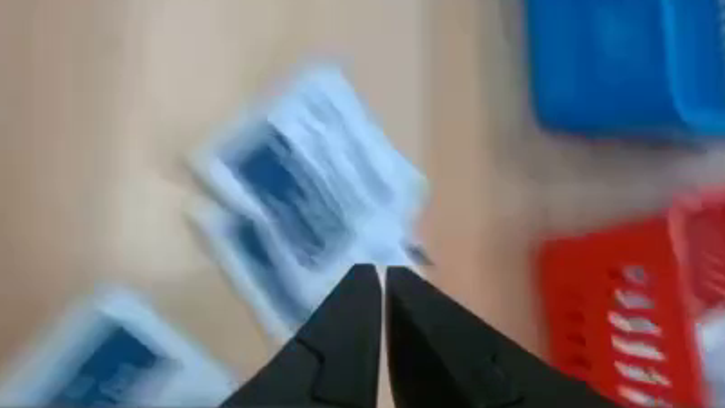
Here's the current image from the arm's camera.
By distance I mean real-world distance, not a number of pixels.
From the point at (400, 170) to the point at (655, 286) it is 8 cm.
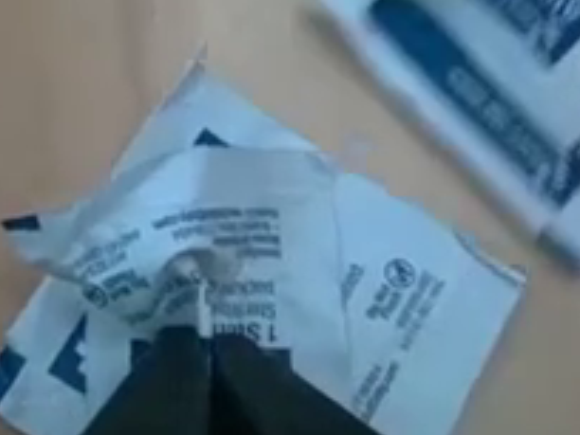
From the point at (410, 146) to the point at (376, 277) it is 2 cm.
